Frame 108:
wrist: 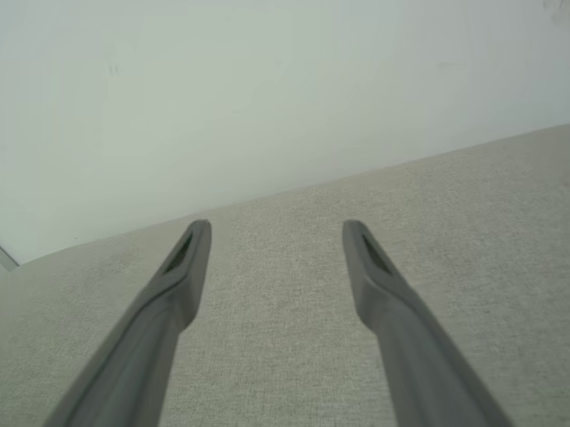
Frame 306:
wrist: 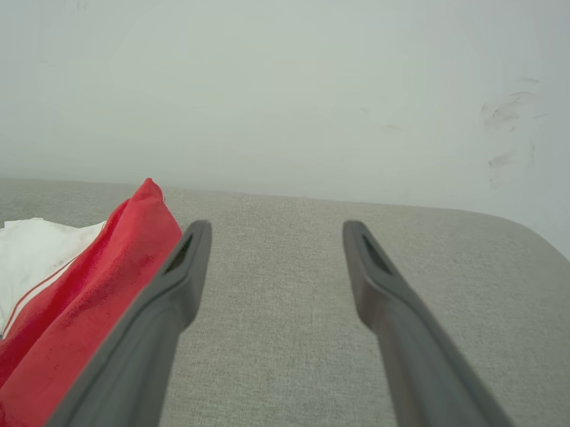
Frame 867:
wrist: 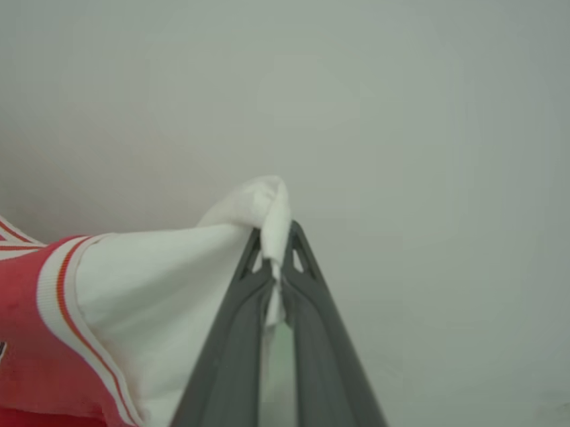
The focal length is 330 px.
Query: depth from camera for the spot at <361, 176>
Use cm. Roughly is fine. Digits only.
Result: 28
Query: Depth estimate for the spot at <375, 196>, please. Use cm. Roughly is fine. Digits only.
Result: 28
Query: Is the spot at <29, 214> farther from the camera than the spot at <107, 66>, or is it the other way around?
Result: spot at <29, 214>
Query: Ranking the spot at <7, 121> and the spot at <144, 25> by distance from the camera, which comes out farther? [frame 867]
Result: spot at <7, 121>
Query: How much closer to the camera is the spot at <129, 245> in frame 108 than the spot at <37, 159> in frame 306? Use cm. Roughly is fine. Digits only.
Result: 17
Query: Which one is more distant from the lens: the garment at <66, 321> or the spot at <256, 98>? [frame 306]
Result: spot at <256, 98>
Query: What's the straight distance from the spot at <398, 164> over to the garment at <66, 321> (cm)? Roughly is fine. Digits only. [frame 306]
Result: 58
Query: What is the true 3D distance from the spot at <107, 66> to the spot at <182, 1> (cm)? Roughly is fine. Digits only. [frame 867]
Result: 8
